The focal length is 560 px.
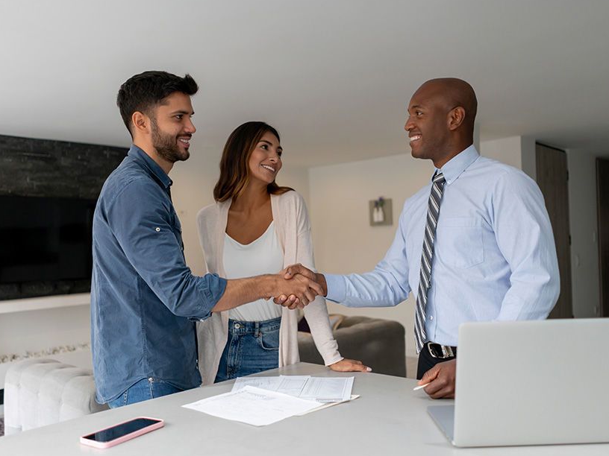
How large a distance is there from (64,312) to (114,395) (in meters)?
4.64

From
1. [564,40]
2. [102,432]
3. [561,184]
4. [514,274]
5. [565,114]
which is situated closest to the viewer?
[102,432]

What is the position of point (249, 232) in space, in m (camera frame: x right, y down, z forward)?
(-0.19, 0.01, 1.96)

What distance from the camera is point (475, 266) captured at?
4.88 feet

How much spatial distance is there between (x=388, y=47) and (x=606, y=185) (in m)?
6.57

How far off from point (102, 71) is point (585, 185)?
21.5ft

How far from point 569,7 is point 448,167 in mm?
1449

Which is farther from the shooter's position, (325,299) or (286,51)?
(286,51)

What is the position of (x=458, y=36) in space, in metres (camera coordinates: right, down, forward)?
(0.80, -1.00, 2.87)

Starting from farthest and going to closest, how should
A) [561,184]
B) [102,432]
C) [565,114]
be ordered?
[561,184] → [565,114] → [102,432]

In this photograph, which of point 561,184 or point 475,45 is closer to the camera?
point 475,45

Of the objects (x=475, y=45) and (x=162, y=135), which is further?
(x=475, y=45)

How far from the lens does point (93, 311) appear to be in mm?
1512

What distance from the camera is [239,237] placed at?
76.7 inches

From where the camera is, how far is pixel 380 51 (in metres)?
3.08

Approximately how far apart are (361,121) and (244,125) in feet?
10.2

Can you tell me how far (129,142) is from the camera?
601 cm

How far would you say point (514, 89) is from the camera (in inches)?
156

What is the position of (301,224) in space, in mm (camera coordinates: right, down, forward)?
(-9, -12, 1913)

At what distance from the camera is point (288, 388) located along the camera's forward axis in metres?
1.36

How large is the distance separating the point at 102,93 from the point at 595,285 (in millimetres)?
6699

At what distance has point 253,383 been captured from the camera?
1.43 meters

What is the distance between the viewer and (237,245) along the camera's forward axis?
6.32ft
